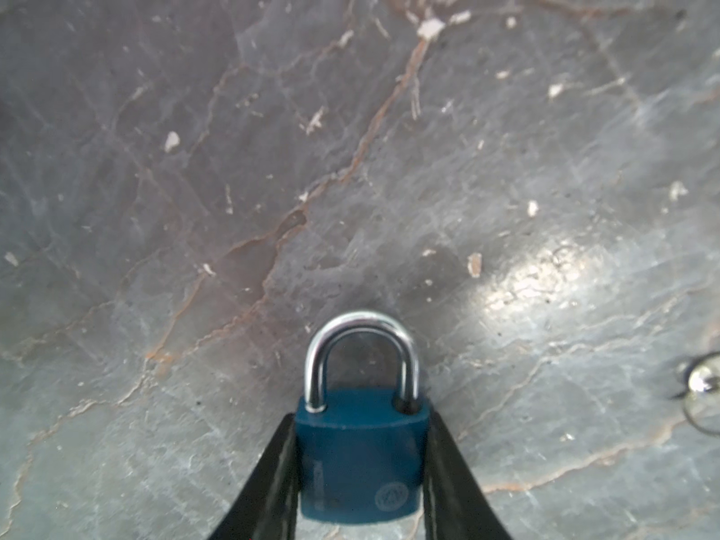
How far apart, point to point, are the bench seen at <387, 140> and the point at <296, 190>? No need to be exact.
Answer:
Looks like 3 centimeters.
What is the distance between the blue padlock seen at <361, 458> and the point at <230, 212>, measured point to point? No need to be exact.
Answer:
Around 7 centimeters, point to point.
Compute the depth of the bench seen at <387, 140> in camera coordinates. No need to be exact.
Answer:
8 centimeters, roughly.
Between the point at <255, 274> and the point at <427, 438>, how far is it? No need to be exact.
Answer:
The distance is about 7 centimeters.
How far is the point at <230, 212> from where the picture was taken? No need to be exact.
Answer:
Roughly 9 centimeters.
